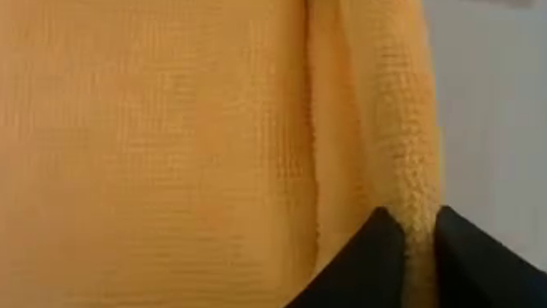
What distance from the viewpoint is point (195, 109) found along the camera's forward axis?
0.154 metres

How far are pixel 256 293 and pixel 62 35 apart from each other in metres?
0.086

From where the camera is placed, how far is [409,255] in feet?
0.310

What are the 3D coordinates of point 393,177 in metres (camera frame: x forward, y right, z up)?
(0.102, 0.023, -0.004)

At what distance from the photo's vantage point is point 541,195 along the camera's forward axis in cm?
16.4

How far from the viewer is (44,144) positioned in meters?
0.149

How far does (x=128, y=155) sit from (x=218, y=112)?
0.085ft

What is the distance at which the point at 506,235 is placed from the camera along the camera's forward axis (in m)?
0.163

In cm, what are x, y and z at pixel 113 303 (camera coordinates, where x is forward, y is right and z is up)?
(14.6, -4.0, -3.8)

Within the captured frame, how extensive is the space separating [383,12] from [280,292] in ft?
0.259

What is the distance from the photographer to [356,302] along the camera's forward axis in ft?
0.218

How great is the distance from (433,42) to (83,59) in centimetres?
10.0

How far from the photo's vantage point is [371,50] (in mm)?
111

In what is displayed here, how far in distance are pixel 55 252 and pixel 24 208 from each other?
13 millimetres

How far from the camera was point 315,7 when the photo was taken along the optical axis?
0.511ft

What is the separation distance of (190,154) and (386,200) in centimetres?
6.6

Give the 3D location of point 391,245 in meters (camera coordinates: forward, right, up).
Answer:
(0.085, 0.019, -0.015)

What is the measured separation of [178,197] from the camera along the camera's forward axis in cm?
15.0
